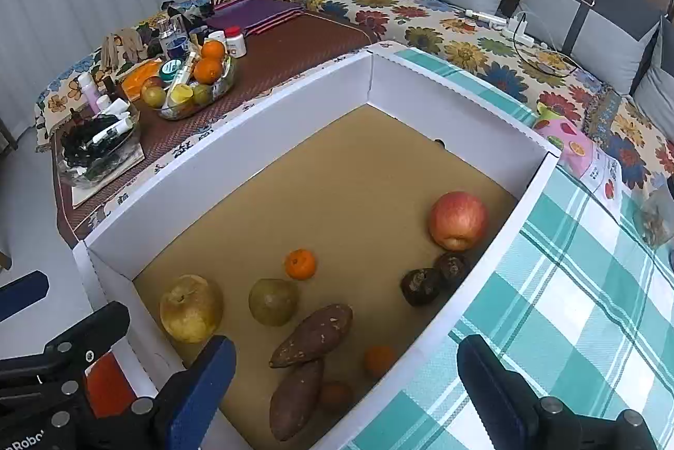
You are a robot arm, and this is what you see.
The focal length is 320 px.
### Is the red apple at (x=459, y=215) too wide to go between the gripper's fingers at their full opening of 0.1 meters?
Options: No | Yes
No

### For a robot that picked up the red apple, which way would it carry it to reach the teal checked cloth at (x=580, y=309), left or right in the frame?
Options: right | left
right

### On the image's horizontal axis, does the white cardboard box at (x=427, y=102) fall left or right of the teal checked cloth at (x=580, y=309)?
Options: right | left
left

### Say whether the white cardboard box at (x=427, y=102) appears up or down from the red apple in the image.
Options: down | up
up

### To land on the teal checked cloth at (x=580, y=309), should the white cardboard box at (x=427, y=102) move up or down on screen?
Options: up | down
down

